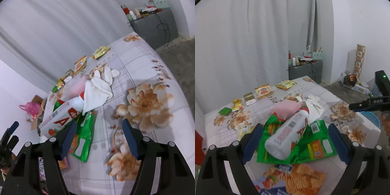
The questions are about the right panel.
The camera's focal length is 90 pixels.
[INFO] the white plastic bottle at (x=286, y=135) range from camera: 203mm.
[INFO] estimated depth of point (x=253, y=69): 961mm.
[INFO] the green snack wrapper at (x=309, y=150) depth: 228mm.
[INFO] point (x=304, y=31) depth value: 1182mm.
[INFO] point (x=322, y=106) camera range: 391mm.
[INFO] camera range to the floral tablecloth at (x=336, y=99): 424mm.
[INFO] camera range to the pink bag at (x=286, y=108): 339mm.
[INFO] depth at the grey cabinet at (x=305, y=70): 1188mm.
